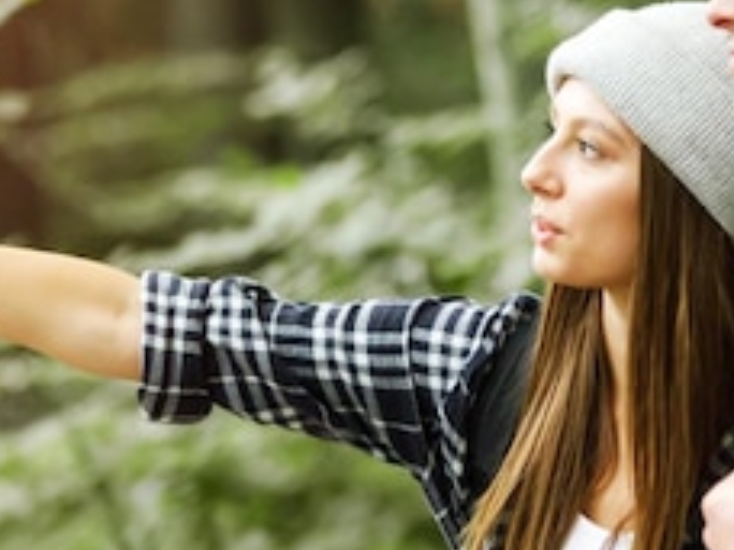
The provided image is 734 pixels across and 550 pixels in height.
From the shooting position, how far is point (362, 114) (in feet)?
30.4

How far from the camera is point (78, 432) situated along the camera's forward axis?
8.07 meters

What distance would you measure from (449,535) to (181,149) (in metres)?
14.1

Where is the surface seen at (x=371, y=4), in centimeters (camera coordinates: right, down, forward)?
(4, -215, 2079)

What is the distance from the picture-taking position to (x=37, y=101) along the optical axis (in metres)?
13.7

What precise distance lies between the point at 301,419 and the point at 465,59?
16463mm

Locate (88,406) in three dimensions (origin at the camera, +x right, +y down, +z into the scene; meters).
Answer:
(-0.88, 0.42, 8.28)

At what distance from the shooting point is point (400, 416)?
3342 millimetres

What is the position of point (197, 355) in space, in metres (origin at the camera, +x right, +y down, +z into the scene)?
(-0.22, 0.10, 3.39)

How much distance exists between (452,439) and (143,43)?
21142 mm

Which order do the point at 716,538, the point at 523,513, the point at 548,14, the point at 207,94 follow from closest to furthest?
1. the point at 716,538
2. the point at 523,513
3. the point at 548,14
4. the point at 207,94

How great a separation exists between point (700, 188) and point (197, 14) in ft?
49.3

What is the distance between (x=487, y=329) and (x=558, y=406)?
18cm

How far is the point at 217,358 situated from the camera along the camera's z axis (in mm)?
3395

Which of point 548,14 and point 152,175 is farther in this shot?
point 152,175

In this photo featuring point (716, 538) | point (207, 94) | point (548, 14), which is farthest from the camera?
point (207, 94)

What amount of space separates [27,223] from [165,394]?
11209 mm

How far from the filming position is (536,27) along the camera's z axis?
7480 mm

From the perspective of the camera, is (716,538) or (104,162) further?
(104,162)

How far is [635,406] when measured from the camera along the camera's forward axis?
10.4 feet

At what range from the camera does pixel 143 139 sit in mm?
17349

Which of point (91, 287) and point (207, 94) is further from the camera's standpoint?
point (207, 94)

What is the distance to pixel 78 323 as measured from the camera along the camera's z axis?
3397 millimetres
